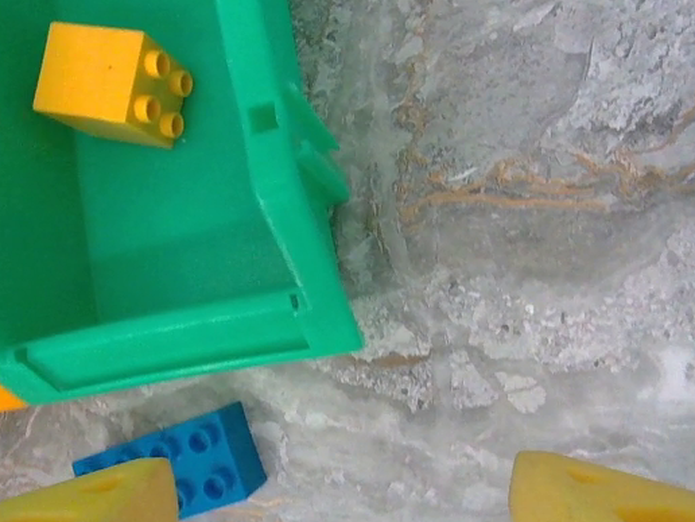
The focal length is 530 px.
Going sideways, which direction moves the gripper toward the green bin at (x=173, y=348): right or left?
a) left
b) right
a
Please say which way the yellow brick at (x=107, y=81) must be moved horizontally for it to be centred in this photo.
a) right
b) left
a
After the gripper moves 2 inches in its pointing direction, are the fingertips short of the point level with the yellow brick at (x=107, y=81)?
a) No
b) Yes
b
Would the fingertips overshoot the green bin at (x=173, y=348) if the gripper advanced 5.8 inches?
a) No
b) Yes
b
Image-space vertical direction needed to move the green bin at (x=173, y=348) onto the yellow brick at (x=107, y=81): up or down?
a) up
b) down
a
